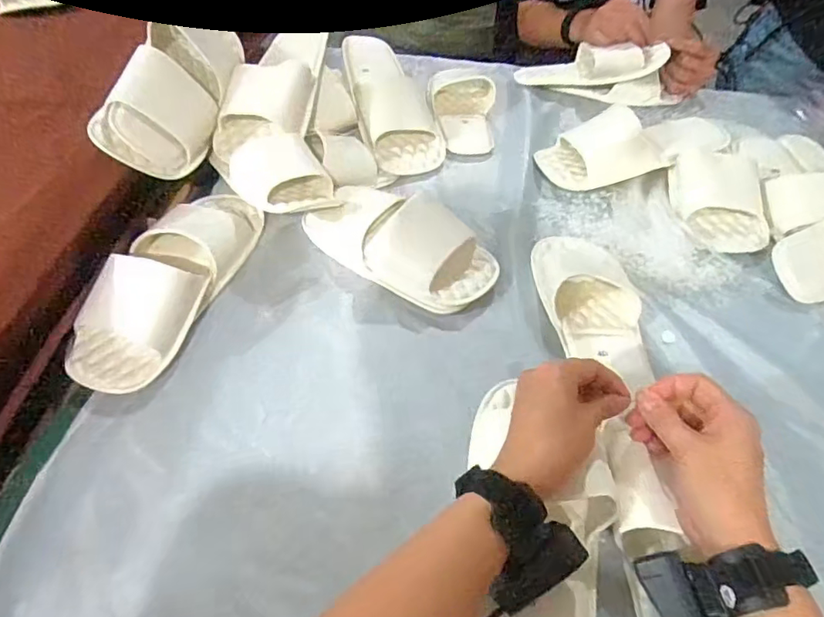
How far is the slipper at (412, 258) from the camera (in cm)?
61.2
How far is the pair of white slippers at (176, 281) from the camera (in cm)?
55.6
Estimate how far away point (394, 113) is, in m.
0.738
